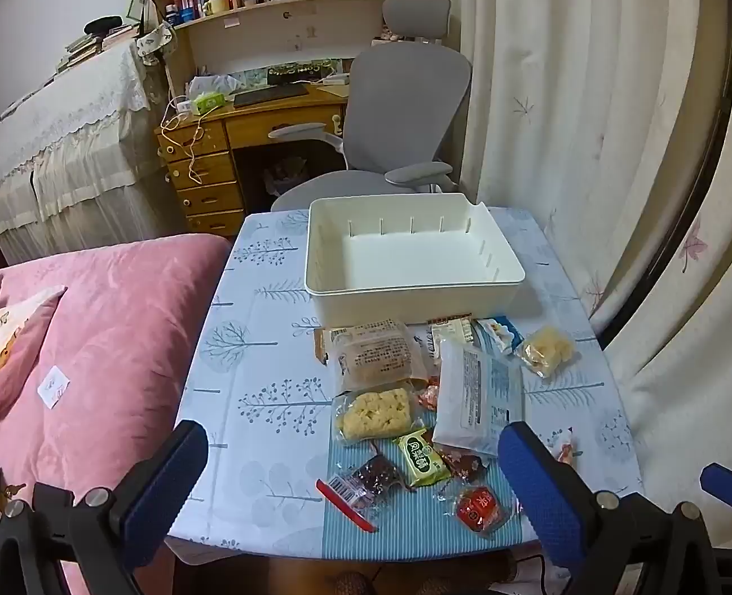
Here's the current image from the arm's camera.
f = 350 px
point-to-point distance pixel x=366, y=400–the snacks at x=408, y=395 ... 5.1 cm
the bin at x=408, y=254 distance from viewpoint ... 63.1 cm
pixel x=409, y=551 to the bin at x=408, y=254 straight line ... 48.3 cm
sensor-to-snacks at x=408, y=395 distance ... 41.3 cm
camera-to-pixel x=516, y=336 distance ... 47.0 cm
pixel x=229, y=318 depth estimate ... 54.0 cm
